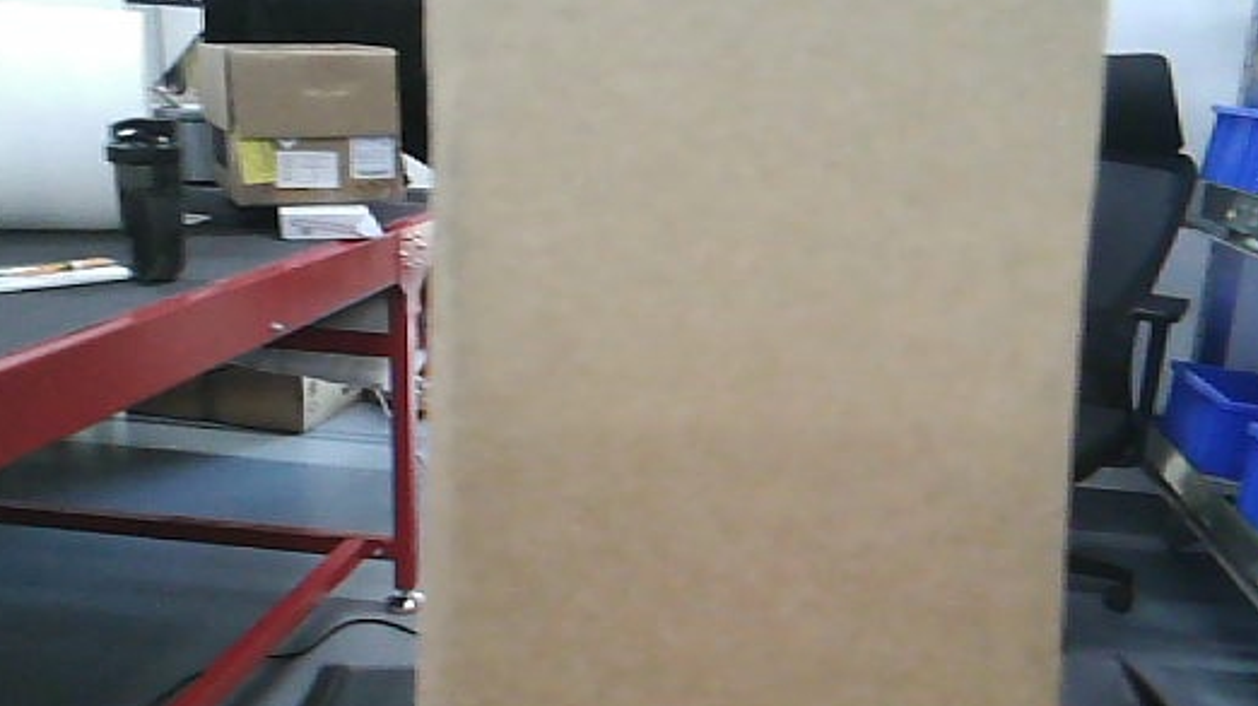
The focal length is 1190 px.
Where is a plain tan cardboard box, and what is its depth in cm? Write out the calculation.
Position in the image: (767, 126)
Edges: (437, 447), (1068, 457)
Size in the image = sqrt((1068 - 437)**2 + (457 - 447)**2) = 631 px
Real size ~ 4.4 cm
Depth = focal length * real size / size in the image = 1190 * 4.4 / 631 = 8.3 cm
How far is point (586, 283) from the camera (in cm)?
8.2
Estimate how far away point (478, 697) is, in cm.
8.4
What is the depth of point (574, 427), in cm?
8.3
